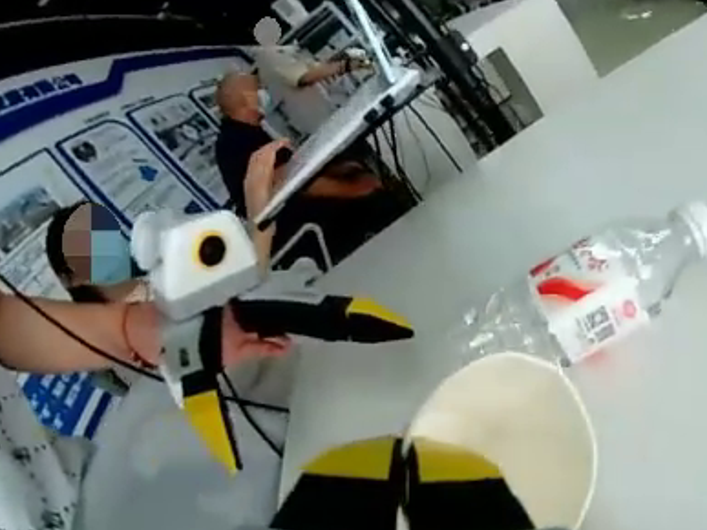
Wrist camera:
What is the distance between the camera and the spot at pixel (x=629, y=434)? Round it.
6 in.
Can you tell me whether the spot at pixel (x=523, y=317) or the spot at pixel (x=338, y=139) is closer to the camera?
The spot at pixel (x=523, y=317).
Of the spot at pixel (x=653, y=437) and the spot at pixel (x=362, y=465), which lies nearer to the camera?
The spot at pixel (x=362, y=465).
Tell me whether the spot at pixel (x=322, y=196) is closer to the camera than the spot at pixel (x=653, y=443). Return a boolean.
False
Find the distance between the spot at pixel (x=653, y=437) and the spot at pixel (x=523, y=317). Round it.
4 in.
